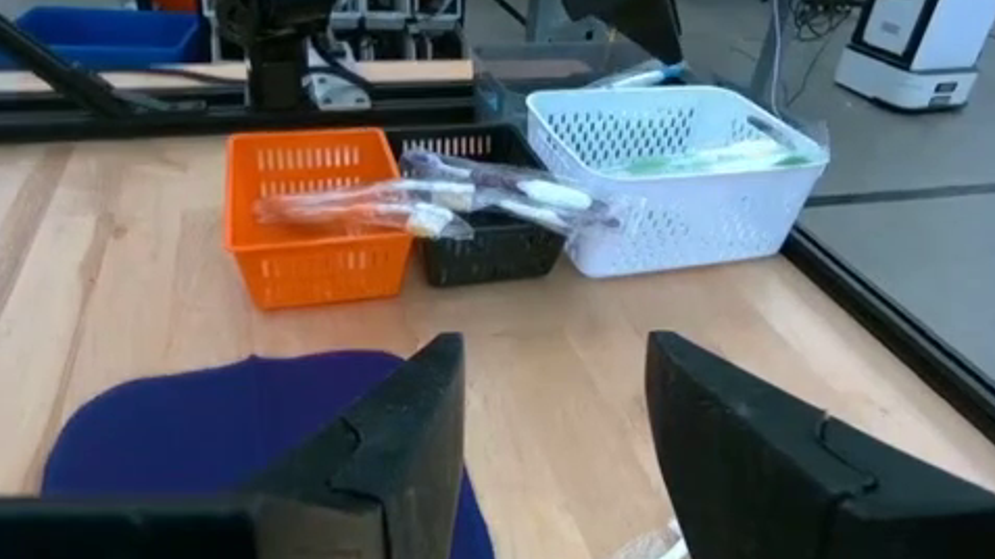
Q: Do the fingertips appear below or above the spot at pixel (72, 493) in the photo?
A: In the photo, the fingertips are above the spot at pixel (72, 493).
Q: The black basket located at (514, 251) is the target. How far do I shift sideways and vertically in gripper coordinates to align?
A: The sideways and vertical offset from the gripper's axis to the black basket located at (514, 251) is 0.7 centimetres to the right and 10.4 centimetres down.
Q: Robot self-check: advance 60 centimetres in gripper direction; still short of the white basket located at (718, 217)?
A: Nope.
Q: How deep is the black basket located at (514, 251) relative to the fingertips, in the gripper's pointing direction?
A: 31.5 centimetres from the fingertips.
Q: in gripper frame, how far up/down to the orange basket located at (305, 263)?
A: The up/down offset of the orange basket located at (305, 263) from the tool axis, in the gripper's frame, is 9.5 centimetres down.
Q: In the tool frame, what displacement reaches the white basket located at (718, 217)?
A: In the gripper's own frame, the offset from the fingertips to the white basket located at (718, 217) is 15.0 centimetres to the right, 9.2 centimetres down and 34.9 centimetres forward.
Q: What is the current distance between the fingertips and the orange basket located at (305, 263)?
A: 31.0 centimetres away.
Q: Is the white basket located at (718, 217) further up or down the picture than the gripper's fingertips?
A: In the picture, the white basket located at (718, 217) appears further up.
